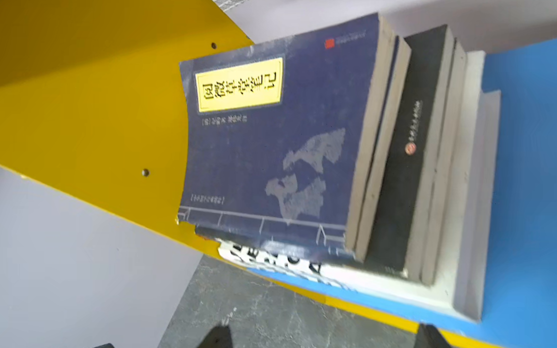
Of the spot at (190, 95) and the spot at (518, 198), the one in front from the camera's view is the spot at (518, 198).
Of the spot at (106, 250) and the spot at (387, 111), nearest the camera position is the spot at (387, 111).
The spot at (186, 4) sits 0.31 m from the camera.
The depth of the spot at (373, 211) is 0.17 m.
Measured point to point, the spot at (190, 95) and the spot at (186, 4) are 0.08 m apart.
The distance from the spot at (387, 111) to the spot at (549, 114) is 0.12 m.
